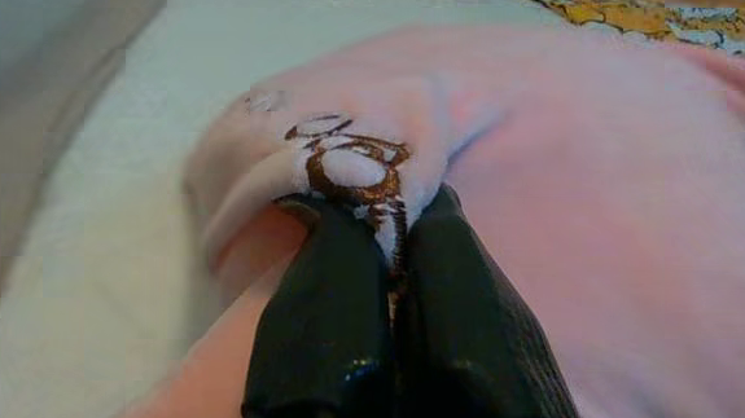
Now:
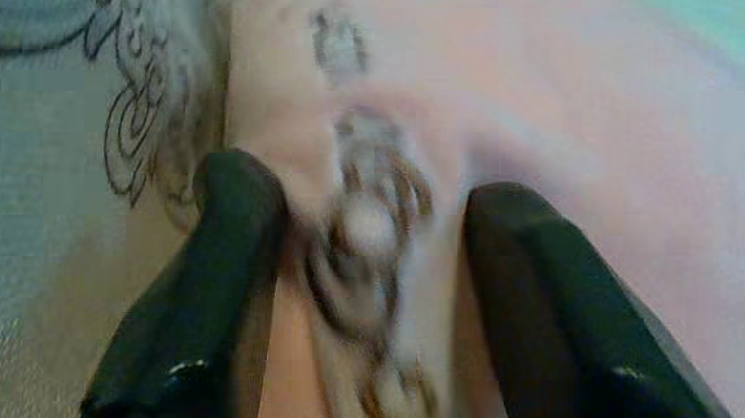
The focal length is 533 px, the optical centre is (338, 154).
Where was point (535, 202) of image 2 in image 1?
on the gripper
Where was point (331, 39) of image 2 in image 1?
out of view
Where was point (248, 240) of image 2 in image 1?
on the gripper
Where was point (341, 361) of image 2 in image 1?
out of view
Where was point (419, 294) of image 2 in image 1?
out of view
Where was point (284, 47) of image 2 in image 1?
out of view
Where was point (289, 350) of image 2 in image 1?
out of view
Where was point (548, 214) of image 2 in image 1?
on the gripper
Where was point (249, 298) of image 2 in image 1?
on the gripper
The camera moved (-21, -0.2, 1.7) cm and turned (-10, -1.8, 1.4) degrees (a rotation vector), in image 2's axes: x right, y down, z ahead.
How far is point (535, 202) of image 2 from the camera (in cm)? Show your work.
Same point in image 1: it moves with the camera, so can't triangulate
Depth ≈ 8.6 cm
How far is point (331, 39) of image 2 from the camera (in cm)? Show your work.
Same point in image 1: out of view, so can't triangulate
Depth ≈ 14.7 cm
